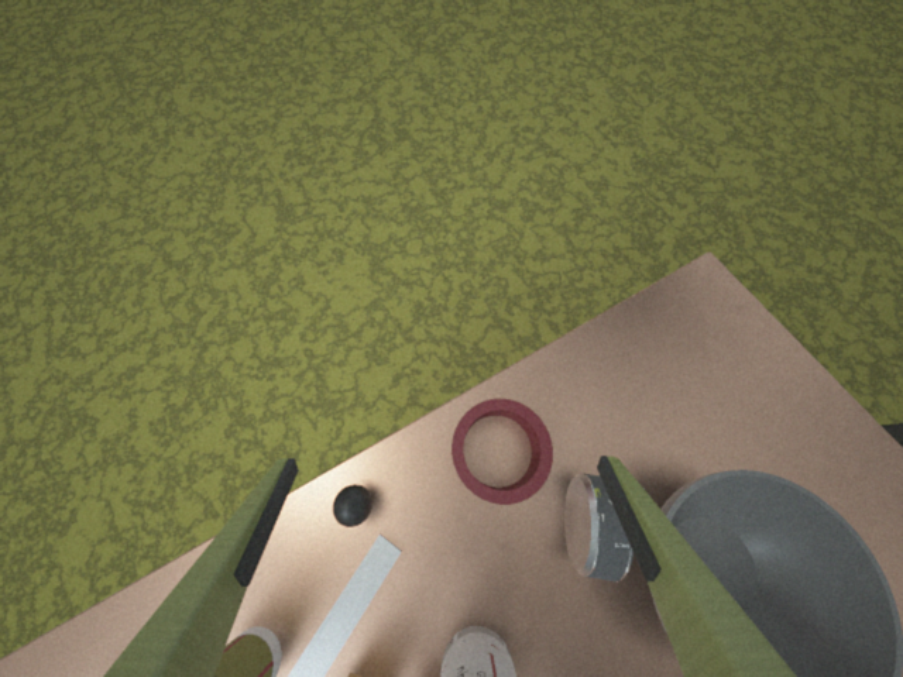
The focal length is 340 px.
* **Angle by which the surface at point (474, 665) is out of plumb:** 0 deg
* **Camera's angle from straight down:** 20 deg
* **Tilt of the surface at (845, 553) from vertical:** 16 deg
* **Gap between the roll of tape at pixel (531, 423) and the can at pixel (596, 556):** 1.0 in
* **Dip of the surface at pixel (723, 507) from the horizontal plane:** 47 deg
